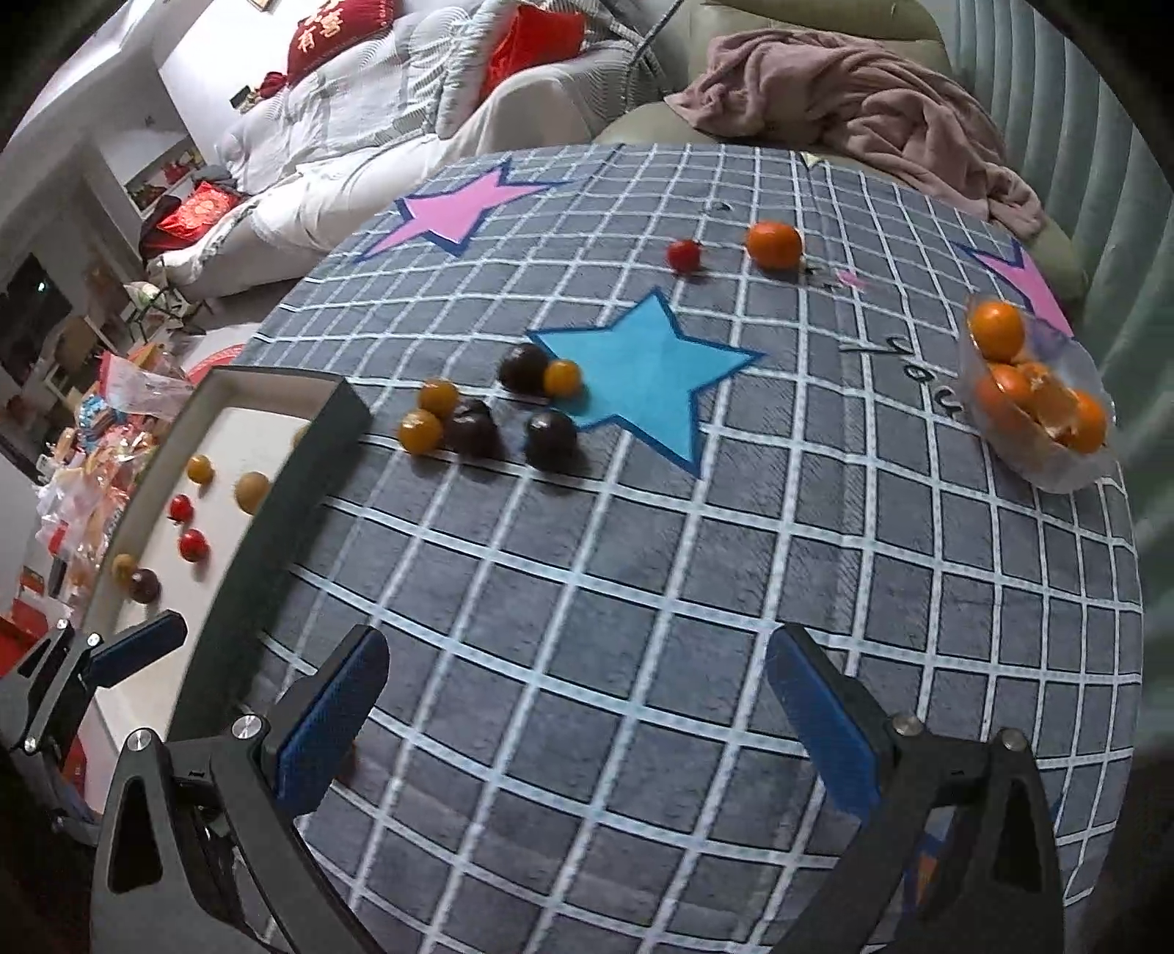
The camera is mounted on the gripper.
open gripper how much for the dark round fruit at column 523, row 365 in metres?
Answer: It's about 0.023 m across.
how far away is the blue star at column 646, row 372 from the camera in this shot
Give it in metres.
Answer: Around 0.224 m.
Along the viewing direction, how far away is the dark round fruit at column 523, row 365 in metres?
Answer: I'd estimate 0.219 m.
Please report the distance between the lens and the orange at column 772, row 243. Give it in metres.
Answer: The camera is 0.231 m from the orange at column 772, row 243.
